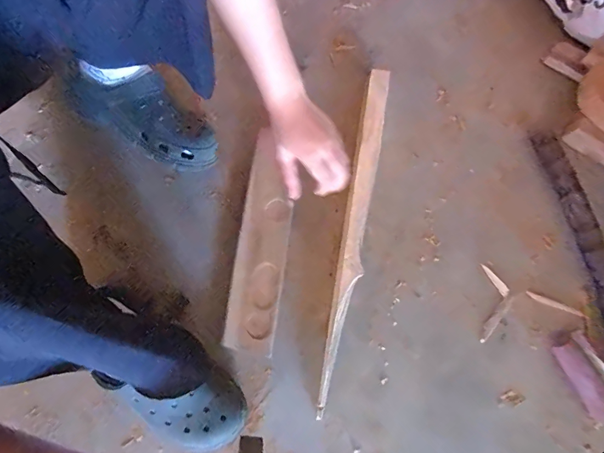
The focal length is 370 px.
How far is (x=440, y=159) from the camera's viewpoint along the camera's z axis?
0.61m

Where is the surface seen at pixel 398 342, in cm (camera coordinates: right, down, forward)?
(12.8, 15.7, 51.6)

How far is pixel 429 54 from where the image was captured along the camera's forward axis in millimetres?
687

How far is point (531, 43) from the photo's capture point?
2.280 ft

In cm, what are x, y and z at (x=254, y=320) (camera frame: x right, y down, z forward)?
(-6.5, 12.3, 48.4)

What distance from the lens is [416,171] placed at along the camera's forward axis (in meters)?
0.60

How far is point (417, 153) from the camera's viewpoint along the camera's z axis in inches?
24.14

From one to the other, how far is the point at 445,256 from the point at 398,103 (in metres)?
0.27

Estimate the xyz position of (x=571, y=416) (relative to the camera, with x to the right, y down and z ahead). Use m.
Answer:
(0.339, 0.241, 0.508)

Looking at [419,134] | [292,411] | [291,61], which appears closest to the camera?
[291,61]

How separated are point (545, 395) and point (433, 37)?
0.60m

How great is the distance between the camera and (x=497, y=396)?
19.99 inches

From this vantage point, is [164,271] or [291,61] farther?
[164,271]

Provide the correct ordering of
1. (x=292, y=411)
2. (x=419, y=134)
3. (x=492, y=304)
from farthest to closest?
(x=419, y=134), (x=492, y=304), (x=292, y=411)

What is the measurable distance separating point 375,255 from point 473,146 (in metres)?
0.25

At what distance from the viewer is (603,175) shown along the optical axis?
2.065 ft

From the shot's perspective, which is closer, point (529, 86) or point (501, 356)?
point (501, 356)

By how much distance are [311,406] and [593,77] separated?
2.179 feet

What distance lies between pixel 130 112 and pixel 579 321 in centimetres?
66.7

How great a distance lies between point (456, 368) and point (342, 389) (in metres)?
0.15

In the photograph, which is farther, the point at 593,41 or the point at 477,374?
the point at 593,41

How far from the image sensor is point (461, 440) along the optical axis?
1.601 ft

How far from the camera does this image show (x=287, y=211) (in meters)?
0.54
